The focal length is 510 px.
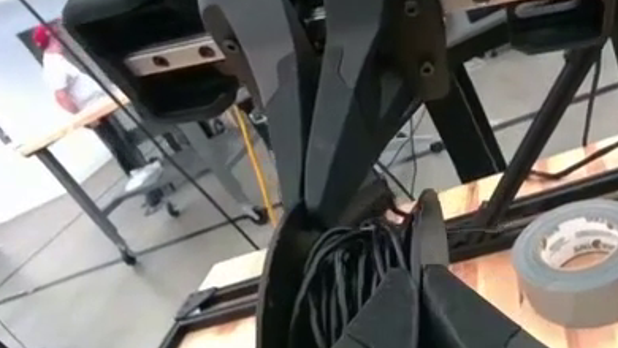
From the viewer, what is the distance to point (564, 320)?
468 mm

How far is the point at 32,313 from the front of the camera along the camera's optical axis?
12.804 ft

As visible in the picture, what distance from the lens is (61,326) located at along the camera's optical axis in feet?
11.215

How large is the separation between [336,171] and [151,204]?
4.421 metres

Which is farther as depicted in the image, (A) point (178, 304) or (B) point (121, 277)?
(B) point (121, 277)

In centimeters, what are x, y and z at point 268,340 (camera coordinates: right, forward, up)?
(-0.9, 11.7, -3.8)

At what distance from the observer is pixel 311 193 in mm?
136

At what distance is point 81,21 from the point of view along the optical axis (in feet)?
0.629

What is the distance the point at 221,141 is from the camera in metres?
3.327

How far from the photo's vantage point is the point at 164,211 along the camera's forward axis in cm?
435.2

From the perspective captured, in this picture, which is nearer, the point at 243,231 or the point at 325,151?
the point at 325,151

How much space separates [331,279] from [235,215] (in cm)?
333.9

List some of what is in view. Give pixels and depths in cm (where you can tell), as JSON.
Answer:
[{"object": "thin black cord", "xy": [341, 282]}, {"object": "grey tape roll", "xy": [585, 261], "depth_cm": 46.9}]

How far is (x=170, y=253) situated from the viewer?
11.578 ft

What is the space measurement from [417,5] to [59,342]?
3.571 meters

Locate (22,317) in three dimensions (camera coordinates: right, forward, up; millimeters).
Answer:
(-2061, 3949, -1049)

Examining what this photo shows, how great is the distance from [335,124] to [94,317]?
3.510 meters

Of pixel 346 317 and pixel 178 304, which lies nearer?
pixel 346 317
